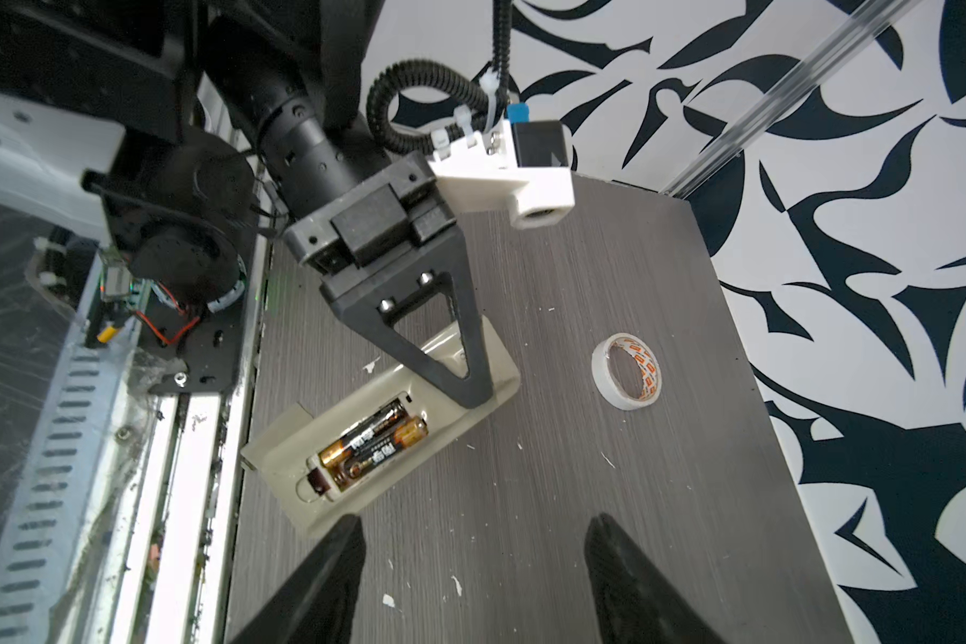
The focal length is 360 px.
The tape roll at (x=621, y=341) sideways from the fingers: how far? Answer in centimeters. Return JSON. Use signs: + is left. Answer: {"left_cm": -19.8}
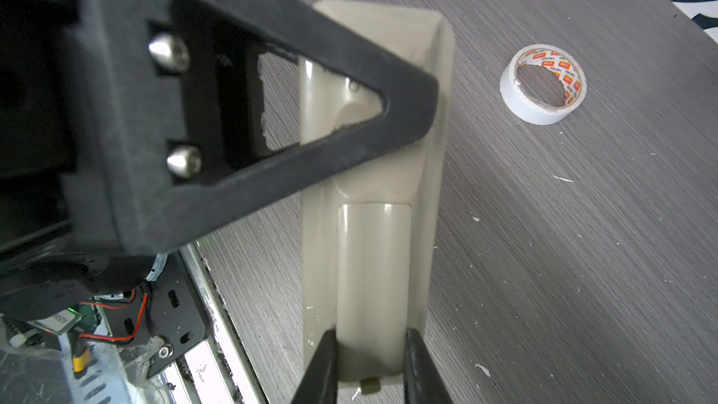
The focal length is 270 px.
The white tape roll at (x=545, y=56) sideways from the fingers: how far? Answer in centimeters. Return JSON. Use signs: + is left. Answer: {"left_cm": -22.5}
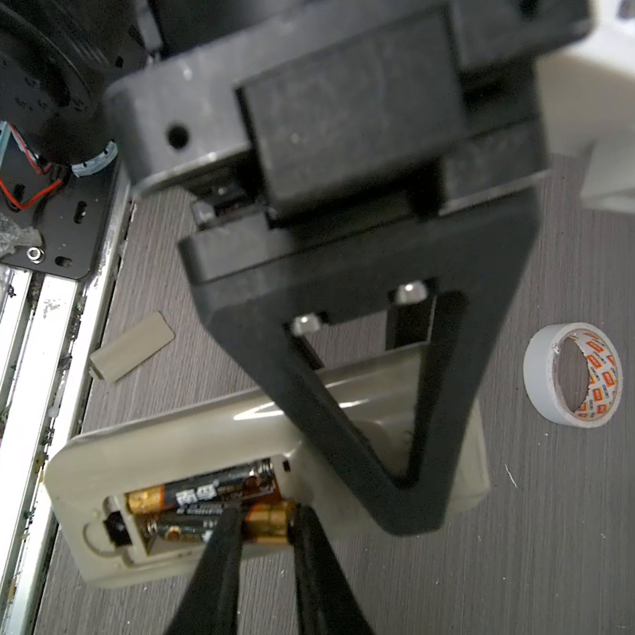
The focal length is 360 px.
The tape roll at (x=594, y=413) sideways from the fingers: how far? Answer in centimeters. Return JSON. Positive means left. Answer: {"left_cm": -31.5}
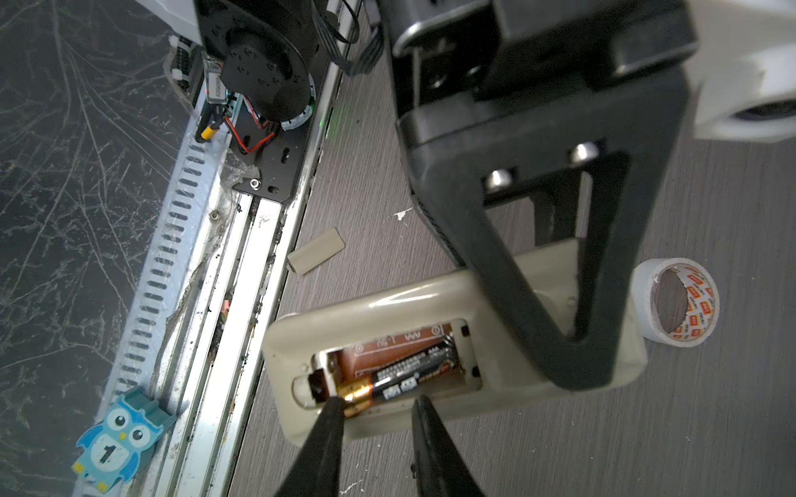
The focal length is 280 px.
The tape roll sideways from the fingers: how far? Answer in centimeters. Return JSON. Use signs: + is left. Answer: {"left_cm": -36.6}
